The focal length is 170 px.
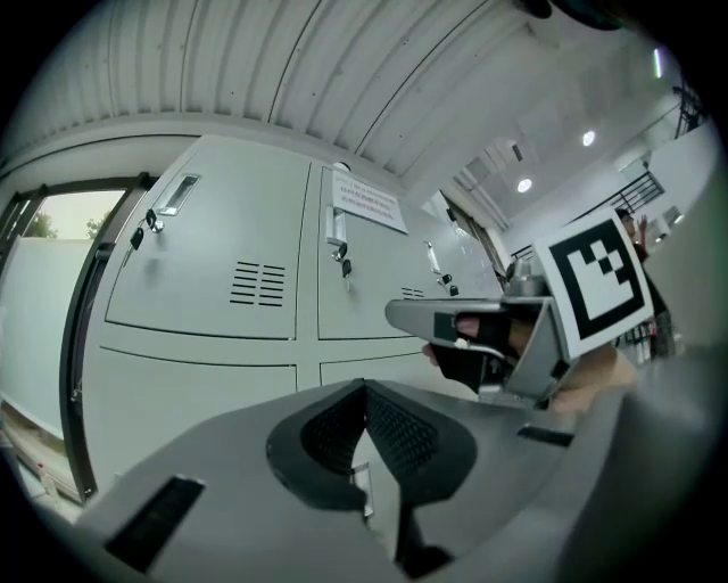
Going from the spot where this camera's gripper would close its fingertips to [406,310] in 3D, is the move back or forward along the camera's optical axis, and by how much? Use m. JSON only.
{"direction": "forward", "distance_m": 0.026}

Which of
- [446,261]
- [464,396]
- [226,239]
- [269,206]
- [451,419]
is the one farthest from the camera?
[446,261]

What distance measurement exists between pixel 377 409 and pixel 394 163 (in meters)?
1.82

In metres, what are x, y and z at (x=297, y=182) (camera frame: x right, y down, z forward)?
(-0.140, -0.235, 0.314)

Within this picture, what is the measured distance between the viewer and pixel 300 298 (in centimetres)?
23.4

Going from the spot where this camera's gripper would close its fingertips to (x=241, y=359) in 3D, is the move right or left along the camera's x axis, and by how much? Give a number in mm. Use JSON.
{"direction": "left", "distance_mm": 149}

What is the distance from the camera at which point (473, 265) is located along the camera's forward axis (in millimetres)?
747

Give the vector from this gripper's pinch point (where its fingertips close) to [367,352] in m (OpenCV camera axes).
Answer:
(-0.001, 0.037, 0.146)

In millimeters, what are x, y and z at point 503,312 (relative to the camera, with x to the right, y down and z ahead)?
(81, 11, 84)

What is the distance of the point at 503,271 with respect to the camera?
173.32 inches

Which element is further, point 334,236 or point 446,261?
point 446,261

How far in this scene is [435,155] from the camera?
1.14m

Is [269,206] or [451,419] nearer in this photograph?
[451,419]

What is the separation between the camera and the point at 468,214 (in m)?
4.58

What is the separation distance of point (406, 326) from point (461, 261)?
0.58 metres

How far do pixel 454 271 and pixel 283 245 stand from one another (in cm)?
49.9

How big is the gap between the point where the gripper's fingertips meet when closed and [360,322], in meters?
0.16

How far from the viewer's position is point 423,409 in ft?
0.22

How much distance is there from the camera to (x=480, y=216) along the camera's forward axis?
4662 millimetres

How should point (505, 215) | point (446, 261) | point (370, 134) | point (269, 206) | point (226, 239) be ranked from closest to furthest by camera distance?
point (226, 239)
point (269, 206)
point (446, 261)
point (370, 134)
point (505, 215)

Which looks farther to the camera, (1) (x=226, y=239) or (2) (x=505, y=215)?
(2) (x=505, y=215)

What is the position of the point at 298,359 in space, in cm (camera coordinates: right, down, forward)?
(-8.3, 8.3, 20.3)

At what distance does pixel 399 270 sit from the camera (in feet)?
1.21

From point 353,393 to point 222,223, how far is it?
28.8 cm

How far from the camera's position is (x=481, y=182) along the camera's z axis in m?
3.73

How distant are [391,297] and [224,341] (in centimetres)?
27.2

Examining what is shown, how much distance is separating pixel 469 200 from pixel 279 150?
5.51 metres
